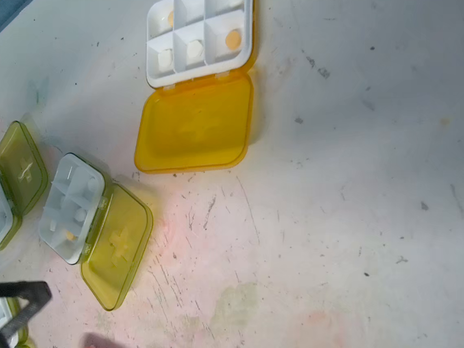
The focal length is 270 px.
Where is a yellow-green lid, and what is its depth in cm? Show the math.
Location: (120, 230)
Endpoints: (95, 296), (134, 196)
Span in pixels = √((134 - 95)² + (296 - 196)²) = 107 px
True span ≈ 10.2 cm
Depth = focal length · true span / span in pixels = 270 · 10.2 / 107 = 25.7 cm
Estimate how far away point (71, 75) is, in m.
0.312
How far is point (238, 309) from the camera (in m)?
0.214
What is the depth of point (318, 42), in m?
0.191
